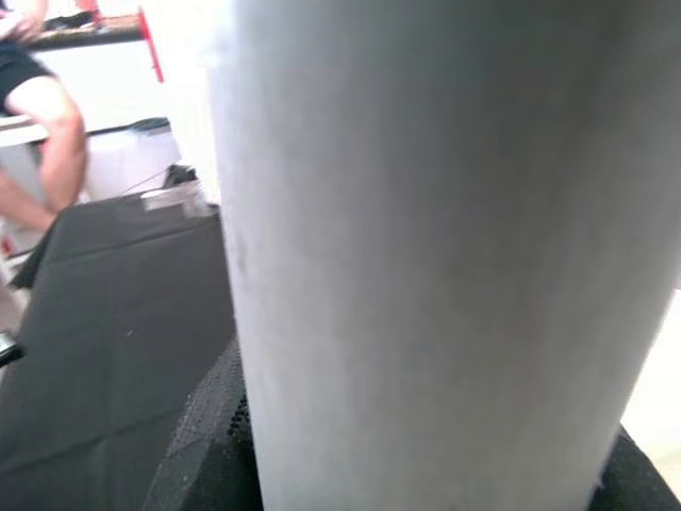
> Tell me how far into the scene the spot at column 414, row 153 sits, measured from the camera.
The spot at column 414, row 153 sits about 0.045 metres away.
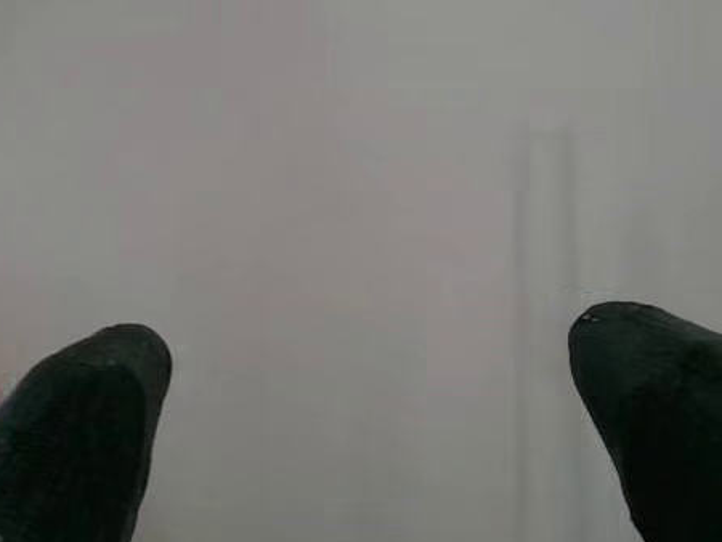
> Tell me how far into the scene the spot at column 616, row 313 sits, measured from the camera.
The spot at column 616, row 313 sits about 0.096 metres away.
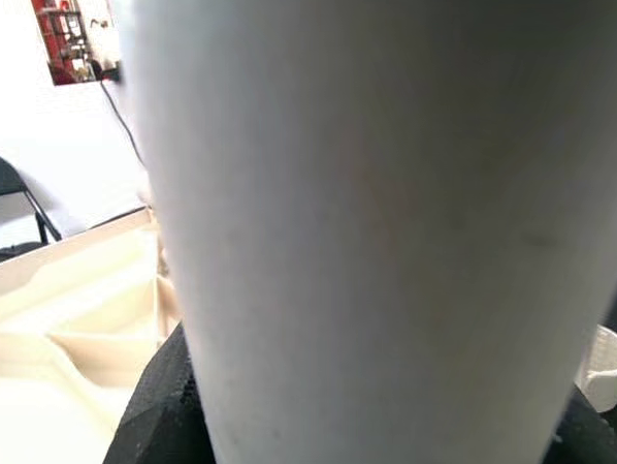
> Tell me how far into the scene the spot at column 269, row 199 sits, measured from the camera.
The spot at column 269, row 199 sits about 0.049 metres away.
